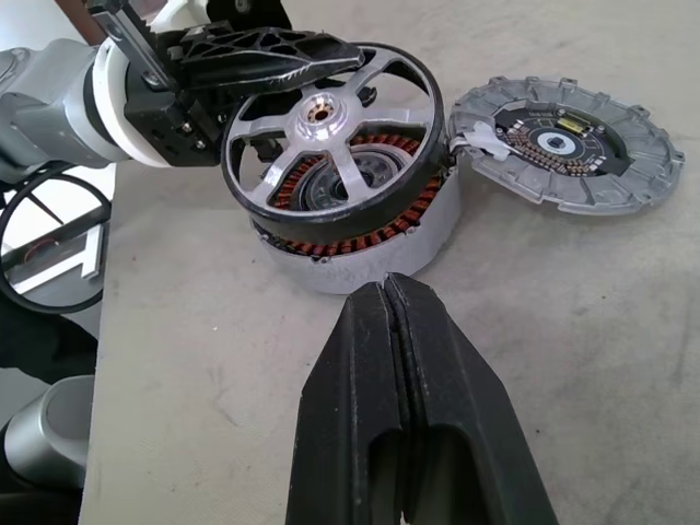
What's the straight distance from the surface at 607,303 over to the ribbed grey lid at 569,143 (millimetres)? 65mm
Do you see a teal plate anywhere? no
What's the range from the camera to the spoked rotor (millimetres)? 143mm
